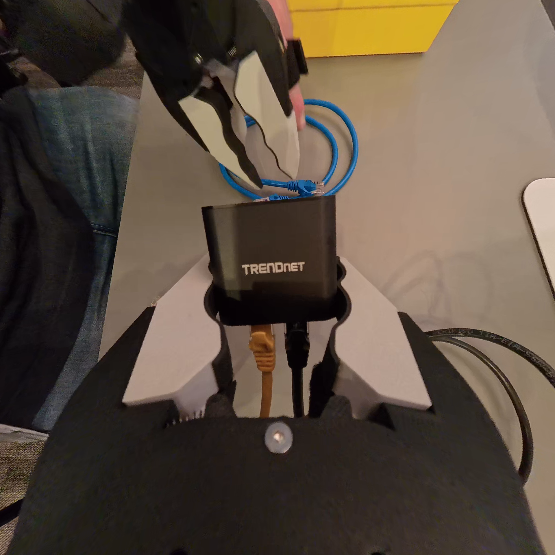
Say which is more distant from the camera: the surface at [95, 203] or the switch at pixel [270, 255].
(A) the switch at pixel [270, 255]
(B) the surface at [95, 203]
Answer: (B)
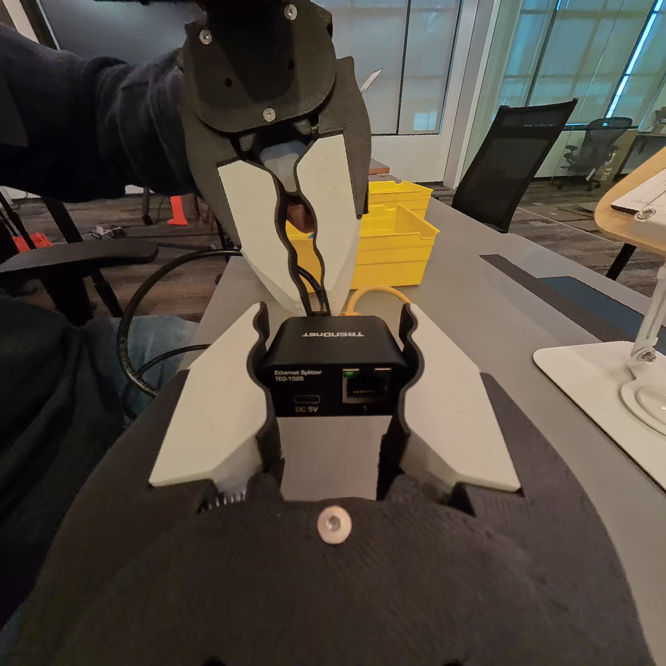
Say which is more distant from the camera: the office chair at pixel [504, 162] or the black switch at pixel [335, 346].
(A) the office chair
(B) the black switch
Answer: (A)
